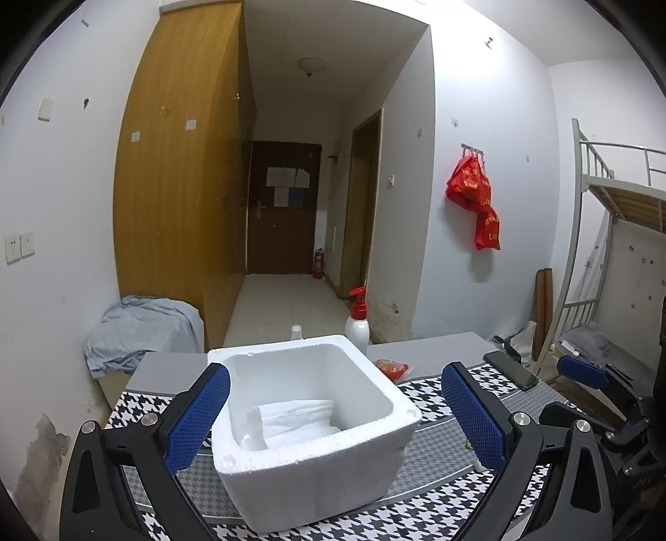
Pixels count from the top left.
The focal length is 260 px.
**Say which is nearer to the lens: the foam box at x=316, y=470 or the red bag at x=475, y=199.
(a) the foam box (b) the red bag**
a

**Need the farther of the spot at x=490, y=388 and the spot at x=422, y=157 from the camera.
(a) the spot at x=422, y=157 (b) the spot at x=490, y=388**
a

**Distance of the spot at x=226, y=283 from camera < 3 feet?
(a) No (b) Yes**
a

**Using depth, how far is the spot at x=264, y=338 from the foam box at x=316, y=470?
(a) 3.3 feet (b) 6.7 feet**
b

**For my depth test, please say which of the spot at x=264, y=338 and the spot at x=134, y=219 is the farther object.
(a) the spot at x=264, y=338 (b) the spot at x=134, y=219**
a

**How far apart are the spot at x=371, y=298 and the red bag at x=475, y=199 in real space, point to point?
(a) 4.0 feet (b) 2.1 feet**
a

